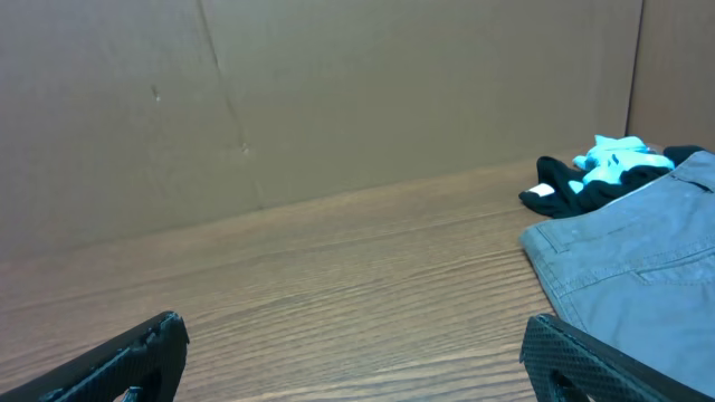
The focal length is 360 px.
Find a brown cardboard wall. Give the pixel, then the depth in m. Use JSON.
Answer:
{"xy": [336, 102], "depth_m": 0.575}

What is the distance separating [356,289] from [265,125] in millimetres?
316

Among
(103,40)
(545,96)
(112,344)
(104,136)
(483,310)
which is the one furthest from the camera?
(545,96)

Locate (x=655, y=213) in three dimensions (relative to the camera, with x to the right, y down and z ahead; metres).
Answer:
(0.296, 0.014, 0.353)

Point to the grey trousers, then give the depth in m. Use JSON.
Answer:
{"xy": [637, 280], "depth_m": 0.299}

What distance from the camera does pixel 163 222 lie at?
625mm

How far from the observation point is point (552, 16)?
560 mm

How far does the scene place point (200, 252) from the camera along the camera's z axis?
0.537 m

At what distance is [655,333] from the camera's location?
25.8 cm

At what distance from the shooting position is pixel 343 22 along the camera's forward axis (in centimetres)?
52.9

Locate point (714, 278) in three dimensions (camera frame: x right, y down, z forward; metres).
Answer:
(0.278, 0.061, 0.278)

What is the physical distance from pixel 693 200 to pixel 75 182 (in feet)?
2.649

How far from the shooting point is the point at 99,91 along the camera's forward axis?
1.722ft

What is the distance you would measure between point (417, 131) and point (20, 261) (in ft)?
2.355

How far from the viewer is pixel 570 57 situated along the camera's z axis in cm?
58.9

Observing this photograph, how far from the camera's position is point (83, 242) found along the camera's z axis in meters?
0.622

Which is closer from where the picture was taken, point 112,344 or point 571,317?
point 112,344

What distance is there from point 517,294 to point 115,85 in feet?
1.955

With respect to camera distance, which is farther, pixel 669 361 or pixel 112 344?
pixel 669 361
